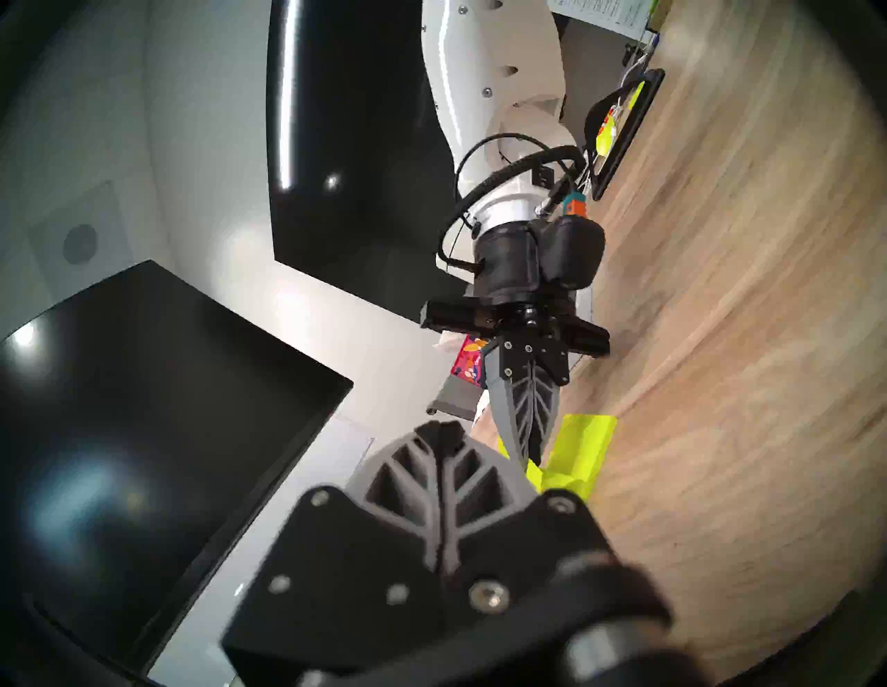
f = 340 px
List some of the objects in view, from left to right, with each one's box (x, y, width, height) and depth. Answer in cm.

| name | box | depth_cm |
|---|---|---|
| black monitor | [266, 0, 200, 321] | 119.4 |
| red snack package | [451, 335, 37, 51] | 102.4 |
| yellow paper | [497, 414, 120, 86] | 22.2 |

